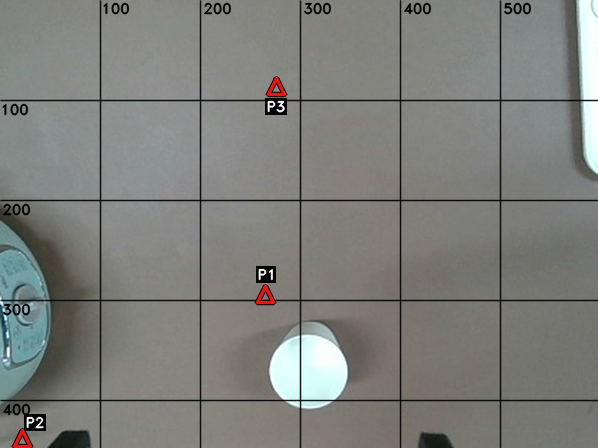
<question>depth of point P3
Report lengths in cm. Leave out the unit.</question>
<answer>59.4</answer>
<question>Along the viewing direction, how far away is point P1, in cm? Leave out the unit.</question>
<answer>61.7</answer>
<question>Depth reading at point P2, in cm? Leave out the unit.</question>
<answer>64.5</answer>
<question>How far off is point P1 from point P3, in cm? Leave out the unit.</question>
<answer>22.5</answer>
